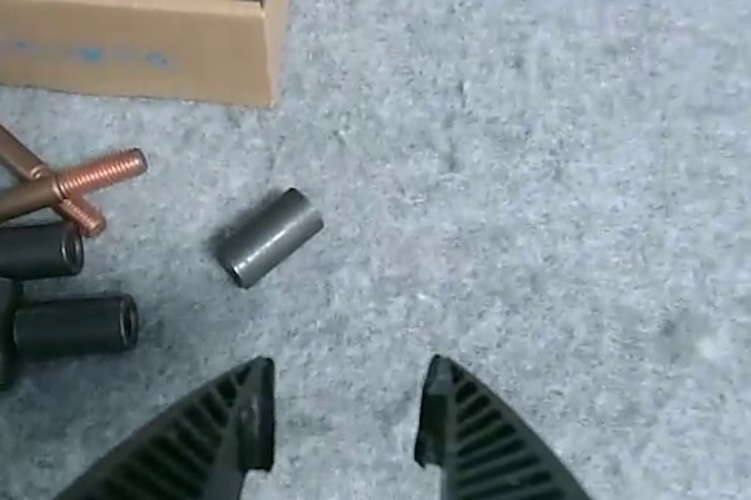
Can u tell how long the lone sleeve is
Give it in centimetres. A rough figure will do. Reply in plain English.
Looks like 3 centimetres.
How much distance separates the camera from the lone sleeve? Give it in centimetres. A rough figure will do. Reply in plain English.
It's 22 centimetres away.
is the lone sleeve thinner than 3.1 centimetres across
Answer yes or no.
yes
